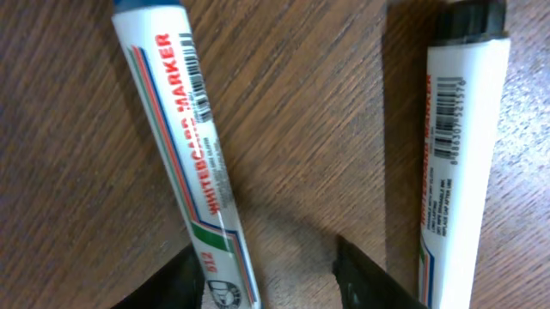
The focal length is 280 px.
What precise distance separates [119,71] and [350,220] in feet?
0.281

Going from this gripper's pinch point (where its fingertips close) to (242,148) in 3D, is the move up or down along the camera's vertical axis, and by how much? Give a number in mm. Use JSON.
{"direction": "up", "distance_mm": 36}

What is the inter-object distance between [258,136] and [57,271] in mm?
92

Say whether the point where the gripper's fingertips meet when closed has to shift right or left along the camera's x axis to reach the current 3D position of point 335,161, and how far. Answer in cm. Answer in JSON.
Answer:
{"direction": "right", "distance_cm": 2.0}

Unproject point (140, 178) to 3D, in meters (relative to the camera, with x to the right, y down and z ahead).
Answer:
(-0.043, 0.008, 0.090)

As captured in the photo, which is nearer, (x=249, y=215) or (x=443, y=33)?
(x=443, y=33)

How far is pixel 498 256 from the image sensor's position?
100 millimetres

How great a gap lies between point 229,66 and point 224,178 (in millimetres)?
31

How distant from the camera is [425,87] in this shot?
0.080m

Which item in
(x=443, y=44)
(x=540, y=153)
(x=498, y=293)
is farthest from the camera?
(x=498, y=293)

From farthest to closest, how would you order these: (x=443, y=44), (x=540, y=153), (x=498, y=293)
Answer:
1. (x=498, y=293)
2. (x=540, y=153)
3. (x=443, y=44)

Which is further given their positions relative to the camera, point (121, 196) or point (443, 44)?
point (121, 196)

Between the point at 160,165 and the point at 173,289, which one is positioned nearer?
the point at 173,289

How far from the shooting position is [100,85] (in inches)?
3.16

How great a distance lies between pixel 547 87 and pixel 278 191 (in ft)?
0.274

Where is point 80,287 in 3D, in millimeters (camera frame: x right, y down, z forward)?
(-74, 51, 106)

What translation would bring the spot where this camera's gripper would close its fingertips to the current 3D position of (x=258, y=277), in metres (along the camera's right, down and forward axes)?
(-0.005, 0.012, 0.009)

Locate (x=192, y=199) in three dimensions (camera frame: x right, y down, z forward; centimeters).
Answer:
(-2.1, 1.2, 7.2)

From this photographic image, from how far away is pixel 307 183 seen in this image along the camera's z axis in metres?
0.091

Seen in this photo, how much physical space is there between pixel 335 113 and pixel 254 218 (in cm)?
4.4

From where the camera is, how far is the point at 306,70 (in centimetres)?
7.9

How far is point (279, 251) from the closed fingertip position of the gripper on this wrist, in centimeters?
0.6

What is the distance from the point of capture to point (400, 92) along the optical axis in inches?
3.16

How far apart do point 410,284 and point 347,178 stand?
0.171 ft

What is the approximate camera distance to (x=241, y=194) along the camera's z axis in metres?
0.092

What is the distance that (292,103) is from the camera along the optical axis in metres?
0.082

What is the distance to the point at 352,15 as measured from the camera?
7.4 centimetres
